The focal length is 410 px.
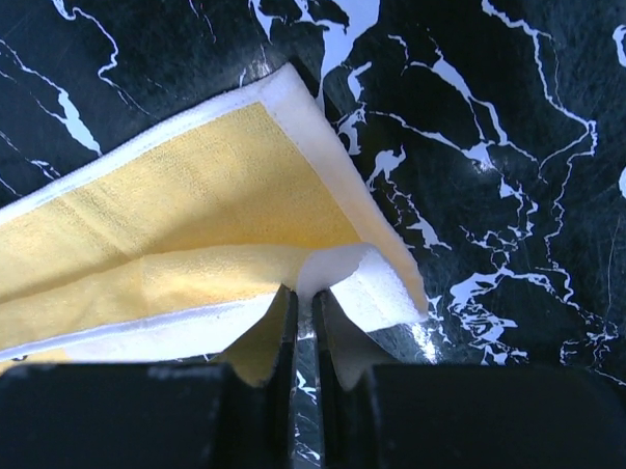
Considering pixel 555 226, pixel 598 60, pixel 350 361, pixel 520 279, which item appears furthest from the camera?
pixel 520 279

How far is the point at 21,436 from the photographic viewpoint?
0.100 ft

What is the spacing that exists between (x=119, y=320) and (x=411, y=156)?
0.184 m

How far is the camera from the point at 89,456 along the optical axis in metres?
0.030

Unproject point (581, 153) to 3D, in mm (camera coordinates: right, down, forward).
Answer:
(95, -29, 143)

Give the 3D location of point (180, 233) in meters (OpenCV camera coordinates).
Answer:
(-0.066, 0.000, 0.201)

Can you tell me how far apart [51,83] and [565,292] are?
243 millimetres

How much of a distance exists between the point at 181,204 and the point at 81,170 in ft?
0.173

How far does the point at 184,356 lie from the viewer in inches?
10.14

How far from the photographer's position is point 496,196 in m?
0.161

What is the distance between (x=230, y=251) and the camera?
194 mm

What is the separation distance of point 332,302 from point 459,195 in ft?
0.248

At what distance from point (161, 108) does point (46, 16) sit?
5.1 cm

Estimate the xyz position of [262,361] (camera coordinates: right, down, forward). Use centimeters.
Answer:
(-1.0, 2.4, 7.8)

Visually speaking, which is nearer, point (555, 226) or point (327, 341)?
point (327, 341)

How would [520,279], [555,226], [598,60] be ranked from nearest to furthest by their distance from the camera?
[598,60]
[555,226]
[520,279]

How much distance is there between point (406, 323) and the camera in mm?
219

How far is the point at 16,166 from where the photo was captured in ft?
0.666

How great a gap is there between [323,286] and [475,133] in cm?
7.8

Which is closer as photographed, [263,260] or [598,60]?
[598,60]

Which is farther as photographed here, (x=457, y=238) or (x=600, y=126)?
(x=457, y=238)

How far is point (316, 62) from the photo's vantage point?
0.466 ft

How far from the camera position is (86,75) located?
163 mm
